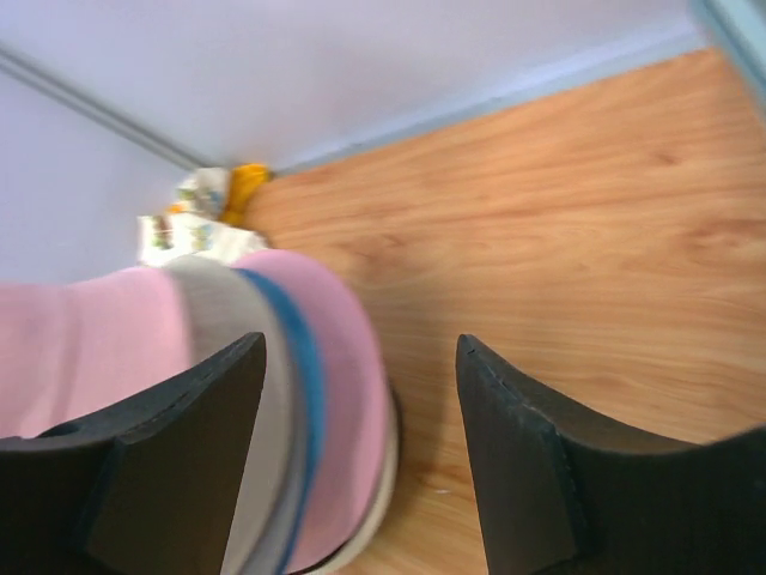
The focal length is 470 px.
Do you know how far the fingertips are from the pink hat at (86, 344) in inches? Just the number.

5.9

